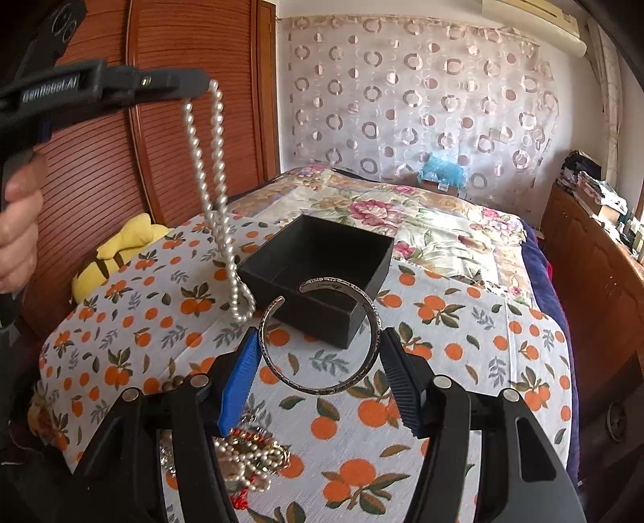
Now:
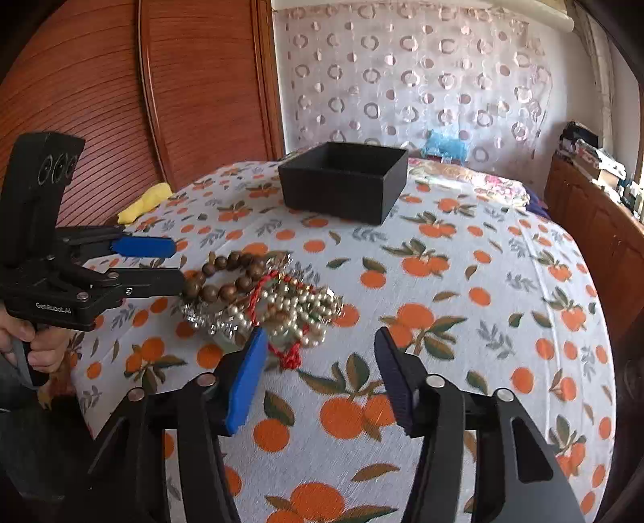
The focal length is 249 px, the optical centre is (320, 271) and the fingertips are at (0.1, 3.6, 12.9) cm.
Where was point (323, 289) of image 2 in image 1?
[271, 442]
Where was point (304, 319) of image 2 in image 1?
[251, 470]
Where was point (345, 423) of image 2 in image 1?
out of view
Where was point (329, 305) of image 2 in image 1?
[275, 458]
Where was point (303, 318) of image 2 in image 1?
[251, 469]
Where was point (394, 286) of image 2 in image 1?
[344, 437]
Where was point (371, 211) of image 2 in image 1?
[335, 338]
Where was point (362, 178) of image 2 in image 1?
[328, 308]
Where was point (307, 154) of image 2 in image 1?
[278, 237]
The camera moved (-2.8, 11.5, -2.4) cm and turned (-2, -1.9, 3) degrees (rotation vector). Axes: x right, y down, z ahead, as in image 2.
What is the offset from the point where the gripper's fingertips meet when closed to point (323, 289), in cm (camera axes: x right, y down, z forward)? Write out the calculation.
Match in image 1: (271, 442)
Lens distortion: too large to triangulate
Depth by eye: about 18.2 cm
Right of the camera = (x - centre x) * depth / focal length = (323 - 320) * 18.2 / 249 = 0.2 cm
Down from the camera = (y - centre y) * depth / focal length = (289 - 271) * 18.2 / 249 = 1.3 cm
Offset = (right, down, depth) - fingertips = (0.2, 1.3, 18.2) - (0.1, 3.6, 12.9) = (0.1, -2.3, 5.3) cm
Would closing now pinch that exact spot? no
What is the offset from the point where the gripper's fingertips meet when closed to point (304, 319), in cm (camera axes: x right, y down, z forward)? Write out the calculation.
Match in image 1: (251, 470)
Lens distortion: too large to triangulate
Depth by eye: about 16.7 cm
Right of the camera = (x - centre x) * depth / focal length = (304 - 320) * 16.7 / 249 = -1.1 cm
Down from the camera = (y - centre y) * depth / focal length = (319 - 271) * 16.7 / 249 = 3.2 cm
Offset = (right, down, depth) - fingertips = (-1.1, 3.2, 16.7) - (0.1, 3.6, 12.9) = (-1.2, -0.4, 3.8) cm
Would closing now pinch that exact spot? no
